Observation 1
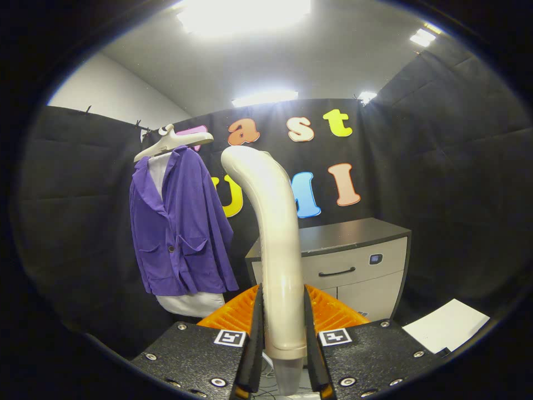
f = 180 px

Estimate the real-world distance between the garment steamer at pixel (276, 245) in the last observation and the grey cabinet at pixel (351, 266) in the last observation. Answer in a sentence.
Going straight from the garment steamer at pixel (276, 245) in the last observation to the grey cabinet at pixel (351, 266) in the last observation covers 430 millimeters.
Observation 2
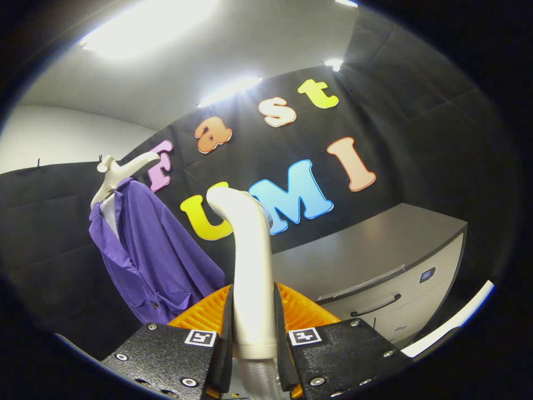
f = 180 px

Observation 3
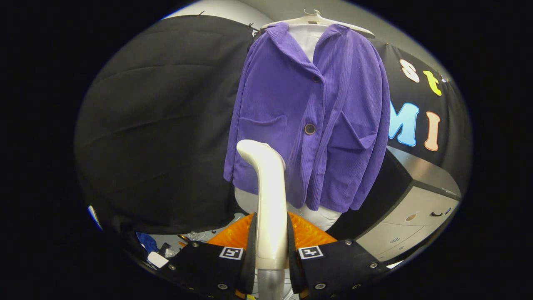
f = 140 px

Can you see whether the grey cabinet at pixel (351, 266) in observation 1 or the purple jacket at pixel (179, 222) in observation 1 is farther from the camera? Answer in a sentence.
Of the grey cabinet at pixel (351, 266) in observation 1 and the purple jacket at pixel (179, 222) in observation 1, the one with the larger depth is the purple jacket.
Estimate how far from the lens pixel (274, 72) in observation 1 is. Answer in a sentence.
Pixel (274, 72) in observation 1 has a depth from the camera of 2292 millimeters.
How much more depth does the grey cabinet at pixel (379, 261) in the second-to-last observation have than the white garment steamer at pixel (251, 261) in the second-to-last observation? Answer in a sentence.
The front-to-back separation from the white garment steamer at pixel (251, 261) in the second-to-last observation back to the grey cabinet at pixel (379, 261) in the second-to-last observation is 180 millimeters.
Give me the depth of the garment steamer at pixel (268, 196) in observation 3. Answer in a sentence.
The estimated depth of the garment steamer at pixel (268, 196) in observation 3 from the camera is 121 millimeters.
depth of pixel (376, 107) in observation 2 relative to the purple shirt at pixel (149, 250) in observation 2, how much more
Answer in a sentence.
Relative to the camera, pixel (376, 107) in observation 2 is deeper than the purple shirt at pixel (149, 250) in observation 2 by 271 millimeters.
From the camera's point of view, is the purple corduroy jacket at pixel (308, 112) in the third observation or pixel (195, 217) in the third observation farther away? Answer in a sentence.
Looking at pixel (195, 217) in the third observation and the purple corduroy jacket at pixel (308, 112) in the third observation, the one further back is pixel (195, 217) in the third observation.
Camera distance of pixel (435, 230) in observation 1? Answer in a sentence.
The range from the camera to pixel (435, 230) in observation 1 is 529 millimeters.
